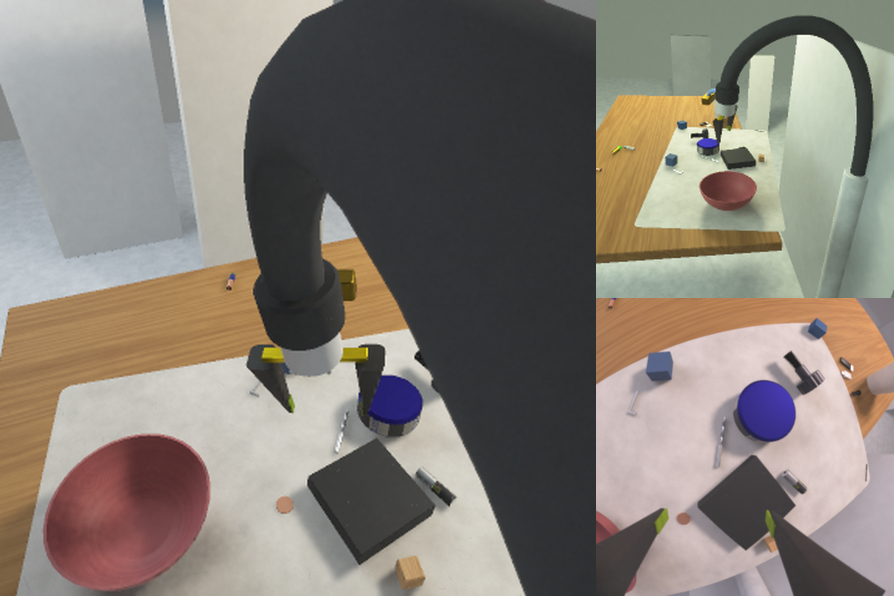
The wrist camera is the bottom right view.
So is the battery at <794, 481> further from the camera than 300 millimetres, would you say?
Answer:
No.
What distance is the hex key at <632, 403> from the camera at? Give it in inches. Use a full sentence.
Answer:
Seen from the camera, the hex key at <632, 403> lies at a depth of 7.4 inches.
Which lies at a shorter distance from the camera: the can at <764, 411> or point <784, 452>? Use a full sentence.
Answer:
Of the two, the can at <764, 411> and point <784, 452>, the one nearest the camera is the can at <764, 411>.
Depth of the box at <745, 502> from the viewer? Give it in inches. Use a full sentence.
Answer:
Relative to the camera, the box at <745, 502> sits at a depth of 8.3 inches.
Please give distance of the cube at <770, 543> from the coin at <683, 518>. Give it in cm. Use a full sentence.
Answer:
The segment joining the cube at <770, 543> and the coin at <683, 518> has a length of 13.9 centimetres.
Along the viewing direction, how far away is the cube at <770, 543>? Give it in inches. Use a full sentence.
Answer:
Measured from the camera, the cube at <770, 543> is 8.8 inches away.
